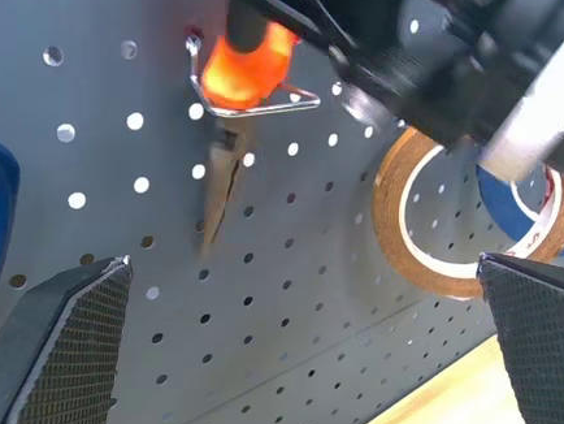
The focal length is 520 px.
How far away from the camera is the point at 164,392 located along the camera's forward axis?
22.8 centimetres

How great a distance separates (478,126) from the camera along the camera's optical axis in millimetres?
114

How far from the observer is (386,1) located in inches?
3.99

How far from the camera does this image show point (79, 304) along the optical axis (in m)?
0.077

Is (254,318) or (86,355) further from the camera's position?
(254,318)

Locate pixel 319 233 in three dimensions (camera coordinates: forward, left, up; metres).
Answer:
(0.248, -0.018, -0.010)

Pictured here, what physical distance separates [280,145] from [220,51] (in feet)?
0.197

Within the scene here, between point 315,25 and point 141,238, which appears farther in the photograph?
point 141,238

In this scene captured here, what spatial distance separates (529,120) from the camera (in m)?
0.105

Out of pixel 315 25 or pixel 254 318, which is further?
pixel 254 318

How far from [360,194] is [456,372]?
223mm

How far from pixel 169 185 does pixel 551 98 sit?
4.92 inches

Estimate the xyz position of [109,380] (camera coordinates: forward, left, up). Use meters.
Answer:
(0.090, 0.031, -0.030)

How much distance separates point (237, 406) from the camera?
0.265 metres

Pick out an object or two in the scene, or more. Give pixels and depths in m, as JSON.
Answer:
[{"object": "orange-and-black-handled pliers", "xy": [239, 65], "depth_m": 0.152}]

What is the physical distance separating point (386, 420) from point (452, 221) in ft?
0.498

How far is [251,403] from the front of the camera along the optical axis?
0.272m

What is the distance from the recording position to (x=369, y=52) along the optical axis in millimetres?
112
